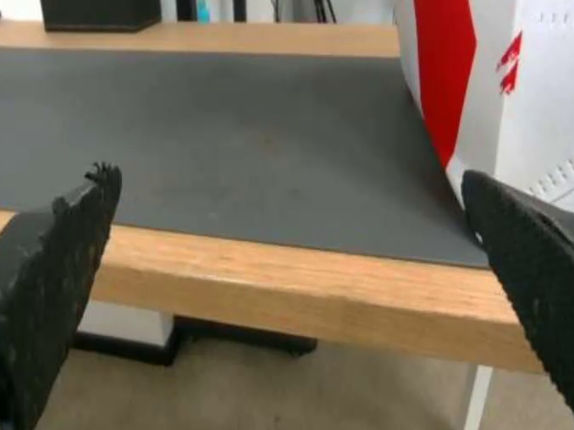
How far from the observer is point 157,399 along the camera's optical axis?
3.832 feet

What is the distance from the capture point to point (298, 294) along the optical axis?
248 millimetres

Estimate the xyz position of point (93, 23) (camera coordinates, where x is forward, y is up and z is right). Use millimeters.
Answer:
(772, 283, -380)

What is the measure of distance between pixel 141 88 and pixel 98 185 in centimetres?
42.3

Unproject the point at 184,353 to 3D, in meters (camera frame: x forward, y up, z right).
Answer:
(1.286, -0.320, -0.320)

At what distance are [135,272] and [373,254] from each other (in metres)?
0.152

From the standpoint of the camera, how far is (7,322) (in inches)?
2.91

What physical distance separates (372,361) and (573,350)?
1227 mm

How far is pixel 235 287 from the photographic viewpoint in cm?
25.3

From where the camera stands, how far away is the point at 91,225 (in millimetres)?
109

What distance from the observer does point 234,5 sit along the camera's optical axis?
1.529 meters

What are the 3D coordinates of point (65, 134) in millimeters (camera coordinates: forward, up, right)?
(395, 60, -221)

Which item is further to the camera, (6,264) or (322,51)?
(322,51)

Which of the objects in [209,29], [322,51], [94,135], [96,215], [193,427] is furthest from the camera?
[193,427]

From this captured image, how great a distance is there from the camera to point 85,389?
1.193m

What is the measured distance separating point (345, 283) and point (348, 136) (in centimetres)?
16.3

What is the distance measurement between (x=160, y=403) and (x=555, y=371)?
1197 mm

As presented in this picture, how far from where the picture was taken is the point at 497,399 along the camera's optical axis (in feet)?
3.863

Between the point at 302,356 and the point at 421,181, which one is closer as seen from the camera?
the point at 421,181

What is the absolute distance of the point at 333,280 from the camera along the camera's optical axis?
25.2 centimetres

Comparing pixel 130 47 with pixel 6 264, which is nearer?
pixel 6 264

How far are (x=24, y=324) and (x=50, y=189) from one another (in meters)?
0.277

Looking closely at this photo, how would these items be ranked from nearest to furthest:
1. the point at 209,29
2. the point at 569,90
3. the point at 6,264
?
the point at 6,264 → the point at 569,90 → the point at 209,29
